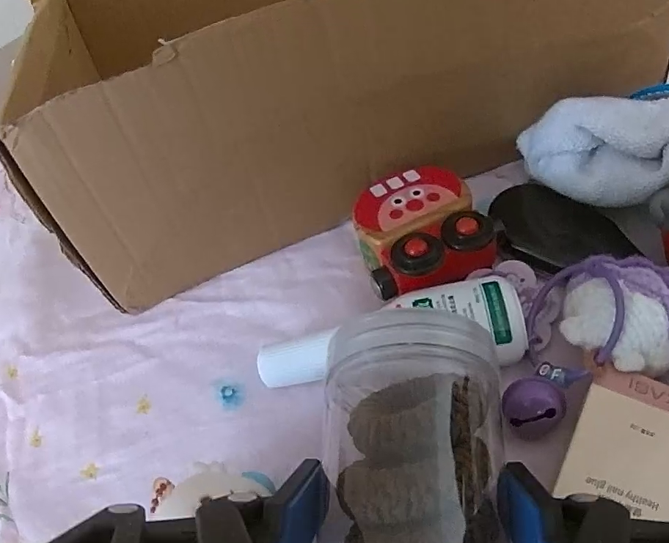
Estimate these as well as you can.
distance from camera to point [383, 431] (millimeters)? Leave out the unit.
124
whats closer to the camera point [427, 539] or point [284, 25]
point [427, 539]
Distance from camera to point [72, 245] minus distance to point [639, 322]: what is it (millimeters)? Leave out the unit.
44
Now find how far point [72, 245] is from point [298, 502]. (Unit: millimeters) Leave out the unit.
139
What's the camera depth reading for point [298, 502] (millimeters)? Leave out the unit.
107
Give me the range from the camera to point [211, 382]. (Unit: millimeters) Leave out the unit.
202
